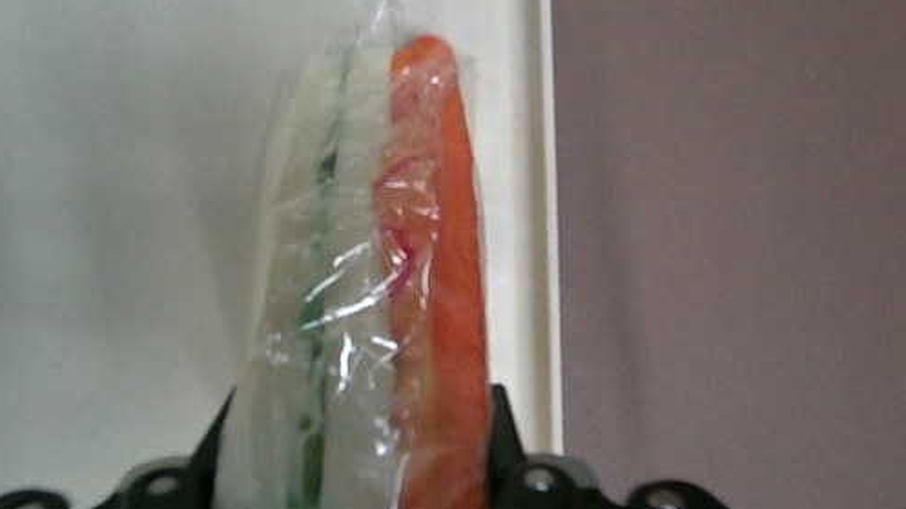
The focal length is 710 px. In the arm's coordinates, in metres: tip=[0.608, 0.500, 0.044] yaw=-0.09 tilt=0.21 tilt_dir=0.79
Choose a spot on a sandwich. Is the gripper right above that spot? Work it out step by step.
Sandwich: at (374, 261)
Where the gripper would land: (376, 413)
Offset right in the image: about 0.000 m
Offset up in the image: about 0.035 m
Image right, in the arm's axes = (cos(yaw), sin(yaw)) = (cos(-0.09), sin(-0.09)) = (0.996, -0.090)
Image up, in the arm's axes = (-sin(yaw), cos(yaw)) = (0.090, 0.996)
Move = offset right * image right + offset up * image up = 0.000 * (0.996, -0.090) + 0.035 * (0.090, 0.996) = (0.003, 0.035) m
Target = tip + move = (0.608, 0.500) + (0.003, 0.035) = (0.611, 0.535) m
Distance to move = sqrt(0.003^2 + 0.035^2) = 0.035 m
Lined up (within 0.02 m)? 0.035 >= 0.02, so no
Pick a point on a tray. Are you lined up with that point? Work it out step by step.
Tray: at (48, 6)
Where the gripper would land: (376, 413)
Offset right in the image: about -0.087 m
Offset up in the image: about 0.103 m
Image right, in the arm's axes = (cos(yaw), sin(yaw)) = (cos(-0.09), sin(-0.09)) = (0.996, -0.090)
Image up, in the arm's axes = (-sin(yaw), cos(yaw)) = (0.090, 0.996)
Move = offset right * image right + offset up * image up = -0.087 * (0.996, -0.090) + 0.103 * (0.090, 0.996) = (-0.077, 0.110) m
Target = tip + move = (0.608, 0.500) + (-0.077, 0.110) = (0.531, 0.610) m
Distance to move = sqrt((-0.077)^2 + 0.110^2) = 0.134 m
Lined up (within 0.02 m)? 0.134 >= 0.02, so no
